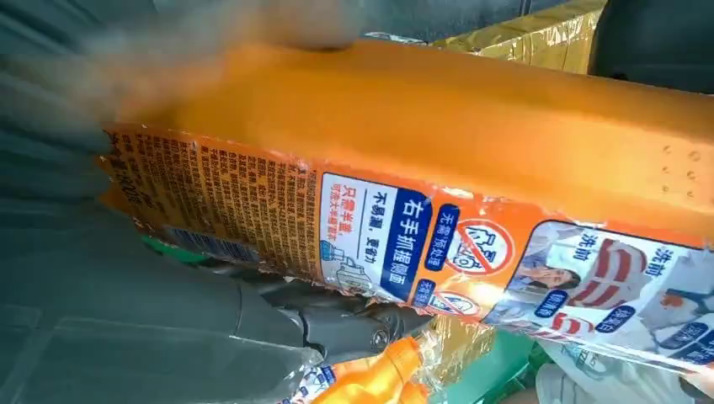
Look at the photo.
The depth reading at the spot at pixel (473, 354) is 0.618 metres.
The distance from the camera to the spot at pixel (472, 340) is 0.567 metres.
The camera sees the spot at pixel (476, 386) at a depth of 0.755 metres.
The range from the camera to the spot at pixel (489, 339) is 0.621 metres.
